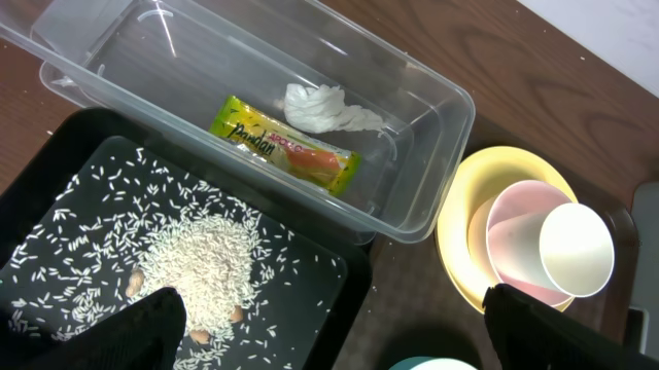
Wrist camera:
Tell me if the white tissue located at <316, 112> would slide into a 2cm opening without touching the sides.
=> nope
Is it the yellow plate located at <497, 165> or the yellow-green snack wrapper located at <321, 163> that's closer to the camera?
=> The yellow-green snack wrapper is nearer the lens.
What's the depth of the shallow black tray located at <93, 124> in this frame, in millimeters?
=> Roughly 273mm.
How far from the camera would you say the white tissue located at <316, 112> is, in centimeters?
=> 30.3cm from the camera.
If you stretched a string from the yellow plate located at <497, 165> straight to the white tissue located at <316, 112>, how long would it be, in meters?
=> They're about 0.212m apart.
